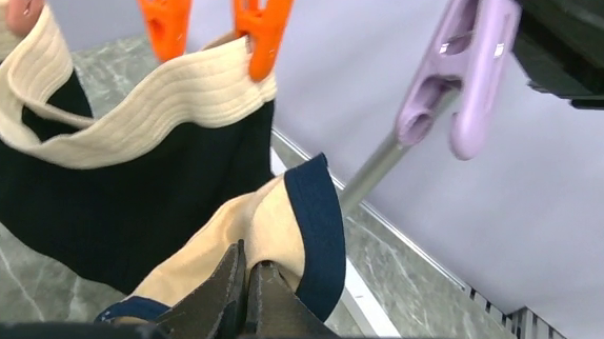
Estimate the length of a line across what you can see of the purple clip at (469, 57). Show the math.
Physical size ≈ 2.3 cm
Edges: (432, 41), (501, 71)
Apparent size = √((501 - 432)² + (71 - 41)²) = 75 px
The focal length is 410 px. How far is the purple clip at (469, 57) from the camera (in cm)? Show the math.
Distance = focal length × physical size / apparent size = 410 × 2.3 / 75 = 12.6 cm
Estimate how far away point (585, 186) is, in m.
0.50
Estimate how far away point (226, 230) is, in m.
0.14
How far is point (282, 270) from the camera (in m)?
0.13
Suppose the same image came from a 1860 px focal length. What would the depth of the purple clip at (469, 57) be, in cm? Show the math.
Distance = focal length × physical size / apparent size = 1860 × 2.3 / 75 = 57.0 cm
